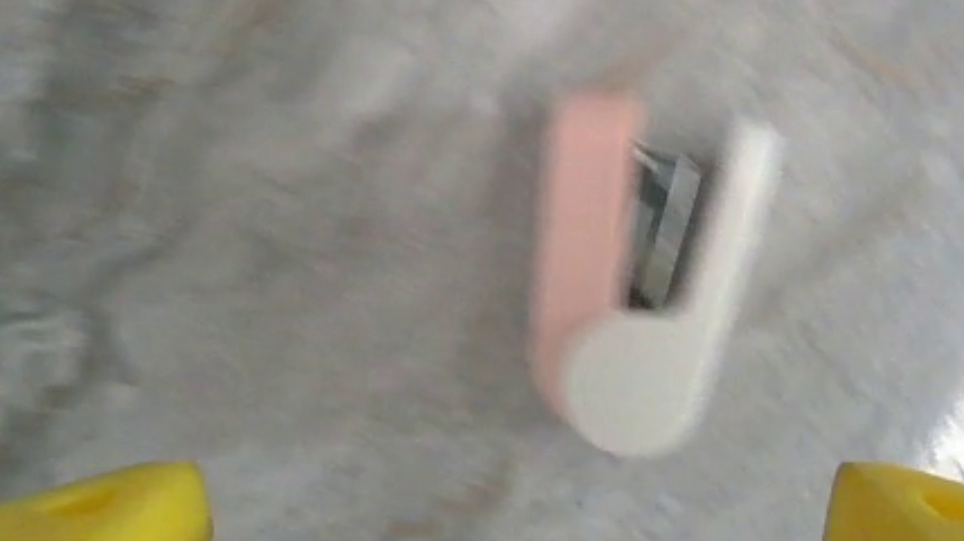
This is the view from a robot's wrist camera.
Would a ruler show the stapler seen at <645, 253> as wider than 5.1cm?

No

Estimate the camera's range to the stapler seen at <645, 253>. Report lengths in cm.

Estimated at 16.7cm.

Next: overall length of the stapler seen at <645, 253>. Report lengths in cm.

Roughly 5.8cm.

